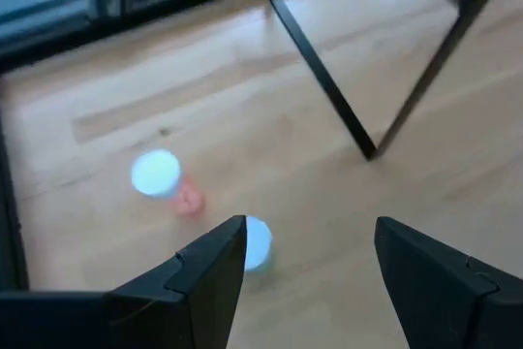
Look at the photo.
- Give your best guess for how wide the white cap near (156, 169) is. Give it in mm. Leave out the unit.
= 27
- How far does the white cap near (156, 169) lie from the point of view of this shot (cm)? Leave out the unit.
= 16.8
